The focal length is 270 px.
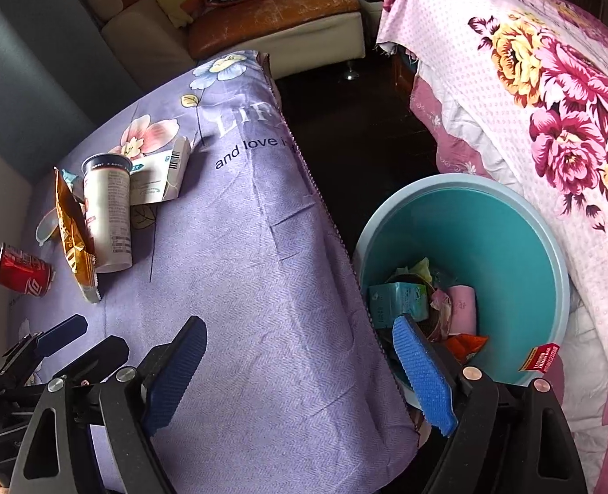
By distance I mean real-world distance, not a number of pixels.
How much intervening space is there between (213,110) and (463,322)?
45.9 cm

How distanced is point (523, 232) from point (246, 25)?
956mm

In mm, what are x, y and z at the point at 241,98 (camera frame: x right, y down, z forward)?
(-74, -178, 286)

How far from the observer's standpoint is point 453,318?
1.195ft

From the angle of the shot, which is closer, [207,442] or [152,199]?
[207,442]

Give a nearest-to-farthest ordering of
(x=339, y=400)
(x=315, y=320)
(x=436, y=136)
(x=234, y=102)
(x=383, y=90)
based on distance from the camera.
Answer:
1. (x=339, y=400)
2. (x=315, y=320)
3. (x=234, y=102)
4. (x=436, y=136)
5. (x=383, y=90)

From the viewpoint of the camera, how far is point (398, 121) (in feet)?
2.95

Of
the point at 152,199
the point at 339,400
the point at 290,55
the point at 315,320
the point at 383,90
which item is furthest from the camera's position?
the point at 383,90

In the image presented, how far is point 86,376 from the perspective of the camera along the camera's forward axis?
9.6 centimetres

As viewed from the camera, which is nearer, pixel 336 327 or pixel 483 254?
pixel 336 327

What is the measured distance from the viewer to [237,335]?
180 mm

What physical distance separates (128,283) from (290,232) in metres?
0.16

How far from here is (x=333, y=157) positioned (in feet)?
2.96

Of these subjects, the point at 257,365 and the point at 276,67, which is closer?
the point at 257,365

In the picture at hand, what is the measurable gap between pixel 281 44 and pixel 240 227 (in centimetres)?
88.0

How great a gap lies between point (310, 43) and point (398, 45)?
1.390ft

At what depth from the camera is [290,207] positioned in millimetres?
214

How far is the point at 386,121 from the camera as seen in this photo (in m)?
0.91

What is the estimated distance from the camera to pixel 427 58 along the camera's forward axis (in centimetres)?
40.5

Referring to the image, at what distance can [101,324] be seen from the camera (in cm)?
21.0

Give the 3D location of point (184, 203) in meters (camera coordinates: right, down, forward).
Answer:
(-0.115, -0.042, 0.243)

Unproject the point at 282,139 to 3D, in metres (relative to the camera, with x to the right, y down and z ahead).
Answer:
(-0.022, -0.108, 0.259)

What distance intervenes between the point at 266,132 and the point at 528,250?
31.5 centimetres
